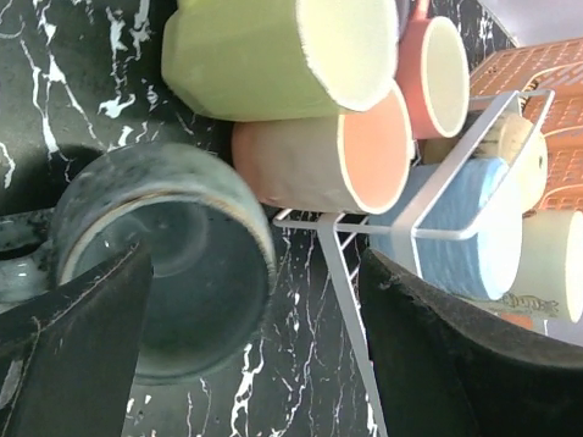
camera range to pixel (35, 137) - 214 mm
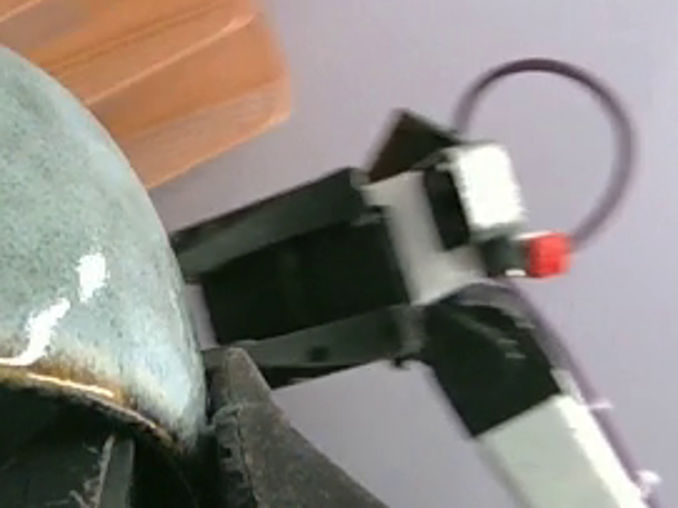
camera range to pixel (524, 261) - 442 mm
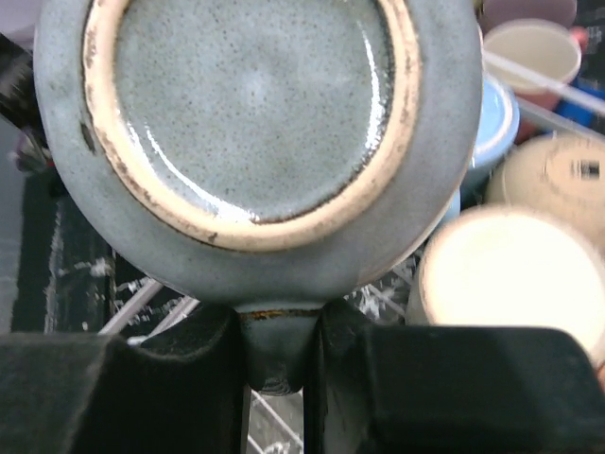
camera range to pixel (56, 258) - 459 mm
